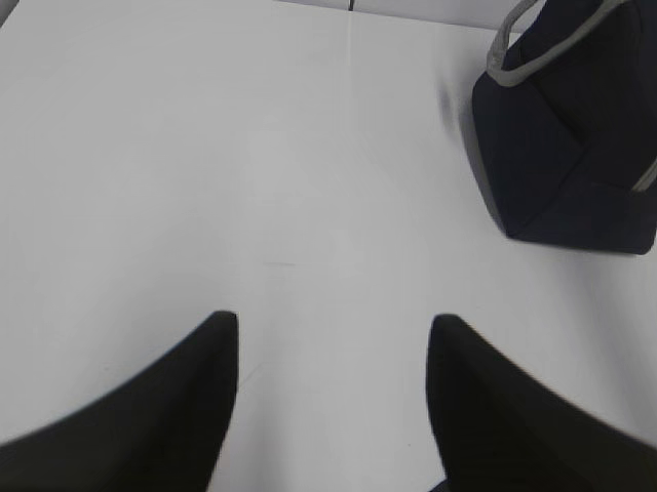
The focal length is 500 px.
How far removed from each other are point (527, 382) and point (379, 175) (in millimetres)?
443

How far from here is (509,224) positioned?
0.49 metres

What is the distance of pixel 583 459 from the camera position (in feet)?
0.21

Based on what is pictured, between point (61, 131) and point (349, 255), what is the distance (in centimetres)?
29.8

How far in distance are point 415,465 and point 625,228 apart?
0.977ft

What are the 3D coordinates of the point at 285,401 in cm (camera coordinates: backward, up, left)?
(-36.0, -12.2, 3.0)

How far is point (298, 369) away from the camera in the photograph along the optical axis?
0.38 m

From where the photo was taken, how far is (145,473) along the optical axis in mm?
62

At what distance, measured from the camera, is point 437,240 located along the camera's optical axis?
0.48 metres

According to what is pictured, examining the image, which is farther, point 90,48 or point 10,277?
point 90,48

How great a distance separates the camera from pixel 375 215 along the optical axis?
486mm

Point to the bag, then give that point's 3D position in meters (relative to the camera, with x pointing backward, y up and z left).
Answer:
(575, 144), at (-0.419, 0.070, -0.203)

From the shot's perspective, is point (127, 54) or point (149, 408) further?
point (127, 54)

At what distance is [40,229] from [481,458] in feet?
1.38

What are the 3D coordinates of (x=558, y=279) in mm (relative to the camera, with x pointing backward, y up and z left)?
(-467, -46, -211)

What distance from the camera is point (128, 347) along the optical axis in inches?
14.44

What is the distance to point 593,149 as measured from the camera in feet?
1.35
